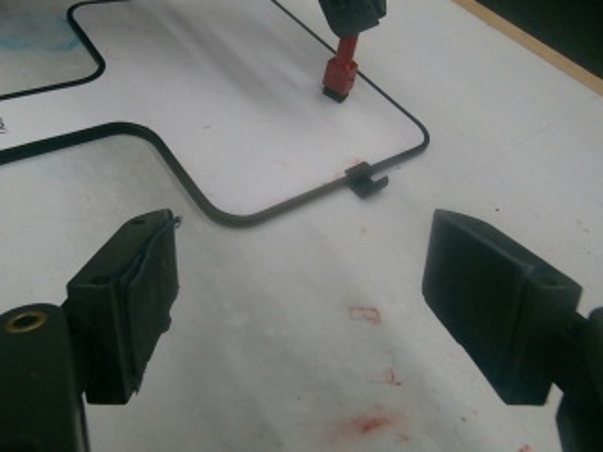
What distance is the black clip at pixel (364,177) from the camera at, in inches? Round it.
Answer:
9 inches
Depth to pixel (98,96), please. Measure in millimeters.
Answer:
209 millimeters
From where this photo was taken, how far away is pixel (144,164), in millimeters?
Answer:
193 millimeters
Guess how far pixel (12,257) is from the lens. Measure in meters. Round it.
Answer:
0.15 meters
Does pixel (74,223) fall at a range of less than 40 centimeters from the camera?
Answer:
Yes
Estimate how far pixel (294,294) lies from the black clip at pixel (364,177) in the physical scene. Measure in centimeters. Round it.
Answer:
8 centimeters
